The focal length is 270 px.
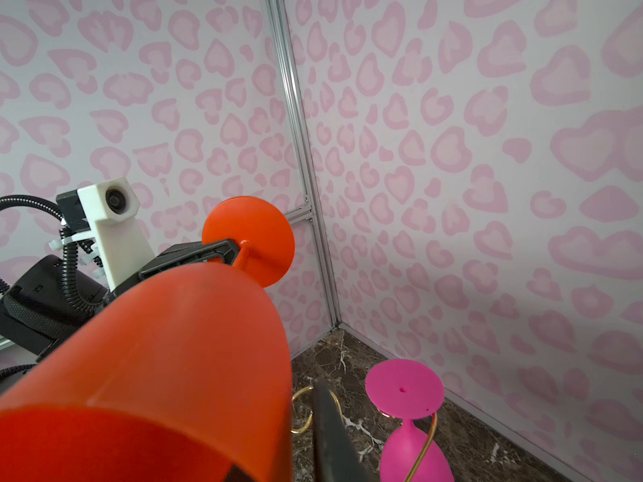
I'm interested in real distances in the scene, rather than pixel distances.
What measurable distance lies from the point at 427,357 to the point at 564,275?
360 millimetres

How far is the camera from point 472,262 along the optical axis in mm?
536

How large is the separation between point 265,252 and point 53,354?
15.2 centimetres

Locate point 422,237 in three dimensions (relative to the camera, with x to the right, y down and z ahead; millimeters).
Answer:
(211, -6, 601)

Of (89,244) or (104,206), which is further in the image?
(89,244)

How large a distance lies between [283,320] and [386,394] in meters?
0.619

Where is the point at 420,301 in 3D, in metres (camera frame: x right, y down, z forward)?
(0.229, 0.133, 0.662)

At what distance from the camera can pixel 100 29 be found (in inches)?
19.36

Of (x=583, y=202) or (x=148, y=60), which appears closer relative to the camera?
(x=583, y=202)

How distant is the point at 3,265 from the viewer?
0.454 metres

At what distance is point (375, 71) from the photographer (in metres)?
0.556

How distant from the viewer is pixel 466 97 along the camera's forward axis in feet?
1.493

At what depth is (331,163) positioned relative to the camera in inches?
29.05

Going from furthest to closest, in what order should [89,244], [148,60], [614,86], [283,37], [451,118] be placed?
[283,37], [148,60], [451,118], [614,86], [89,244]

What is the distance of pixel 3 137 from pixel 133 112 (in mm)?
220

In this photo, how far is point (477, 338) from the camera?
0.577m

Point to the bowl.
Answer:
[161, 354]

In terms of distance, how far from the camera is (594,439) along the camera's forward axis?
47.4 cm
